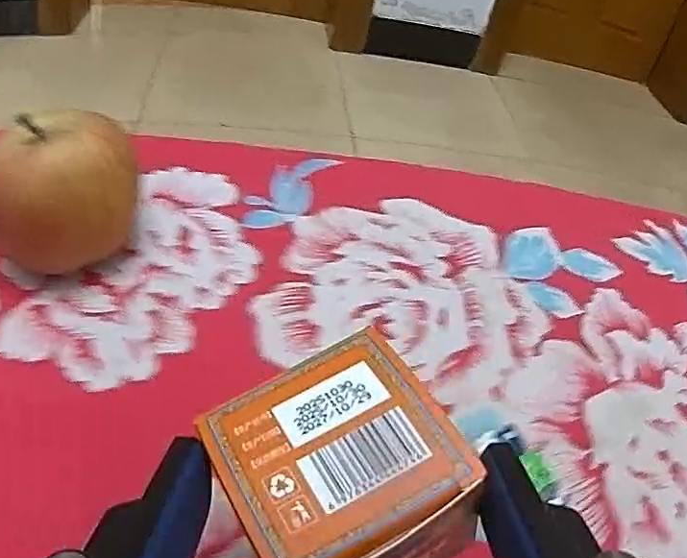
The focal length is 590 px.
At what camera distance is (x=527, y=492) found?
0.320 ft

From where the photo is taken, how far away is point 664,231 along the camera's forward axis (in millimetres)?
344

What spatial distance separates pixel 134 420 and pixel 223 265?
83mm

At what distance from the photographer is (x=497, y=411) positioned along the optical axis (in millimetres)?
224

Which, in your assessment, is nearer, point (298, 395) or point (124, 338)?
point (298, 395)

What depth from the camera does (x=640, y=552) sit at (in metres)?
0.19

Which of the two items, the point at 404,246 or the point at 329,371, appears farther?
the point at 404,246

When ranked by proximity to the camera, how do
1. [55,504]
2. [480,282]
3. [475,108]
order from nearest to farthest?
[55,504] → [480,282] → [475,108]

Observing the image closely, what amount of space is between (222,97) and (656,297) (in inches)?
50.45

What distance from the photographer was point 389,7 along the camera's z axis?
161.0cm

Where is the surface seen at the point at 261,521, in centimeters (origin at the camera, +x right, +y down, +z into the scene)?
(-1.5, 4.3, 9.9)

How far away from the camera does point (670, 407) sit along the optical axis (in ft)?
0.79

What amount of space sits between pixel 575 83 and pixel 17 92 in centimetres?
177.3

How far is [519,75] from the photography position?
1839 millimetres

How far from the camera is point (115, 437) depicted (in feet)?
0.61

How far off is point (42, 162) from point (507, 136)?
1477 mm

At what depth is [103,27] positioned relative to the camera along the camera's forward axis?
5.187ft

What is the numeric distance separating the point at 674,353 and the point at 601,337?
0.151ft

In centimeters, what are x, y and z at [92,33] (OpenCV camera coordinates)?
(-74.6, -73.8, 154.2)

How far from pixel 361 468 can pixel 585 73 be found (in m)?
2.27

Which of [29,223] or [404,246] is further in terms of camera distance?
[404,246]

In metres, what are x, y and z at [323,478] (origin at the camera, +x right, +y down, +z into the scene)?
(-0.004, 0.037, 0.104)

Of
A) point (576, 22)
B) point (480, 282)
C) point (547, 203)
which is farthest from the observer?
point (576, 22)
